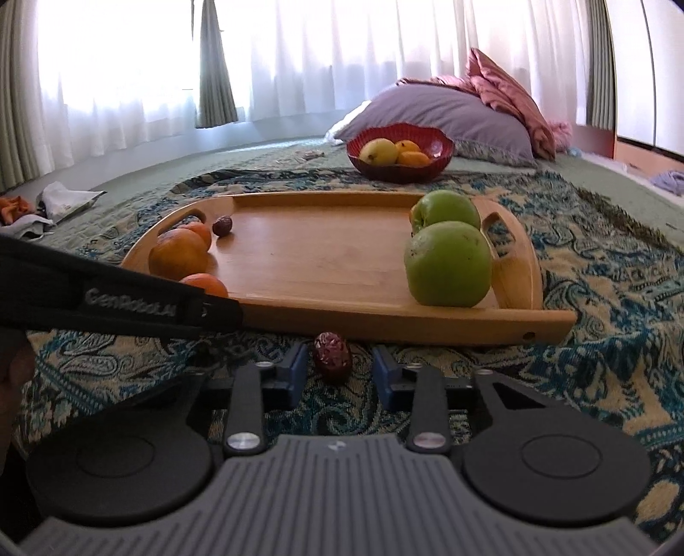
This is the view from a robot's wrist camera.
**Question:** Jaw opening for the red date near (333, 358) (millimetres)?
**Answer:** 19 mm

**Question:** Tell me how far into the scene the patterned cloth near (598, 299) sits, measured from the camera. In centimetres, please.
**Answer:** 18.9 cm

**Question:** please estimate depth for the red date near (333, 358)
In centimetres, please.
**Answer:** 15.9 cm

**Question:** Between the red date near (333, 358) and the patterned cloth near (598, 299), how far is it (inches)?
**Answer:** 8.3 in

